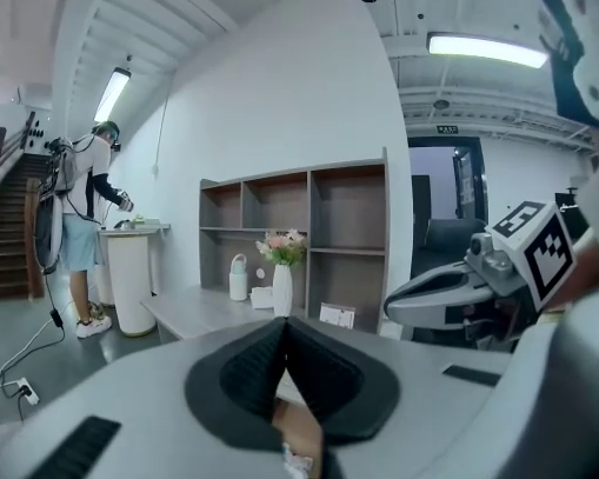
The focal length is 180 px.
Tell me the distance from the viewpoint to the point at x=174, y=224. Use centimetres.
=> ~119.3 centimetres.
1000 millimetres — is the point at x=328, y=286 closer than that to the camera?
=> Yep.
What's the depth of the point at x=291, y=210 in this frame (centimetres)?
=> ~76.7 centimetres.
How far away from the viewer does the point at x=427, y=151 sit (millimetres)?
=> ~2974 millimetres.
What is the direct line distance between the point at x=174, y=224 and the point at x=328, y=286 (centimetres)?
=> ~122.8 centimetres.
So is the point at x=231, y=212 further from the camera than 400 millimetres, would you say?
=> Yep.
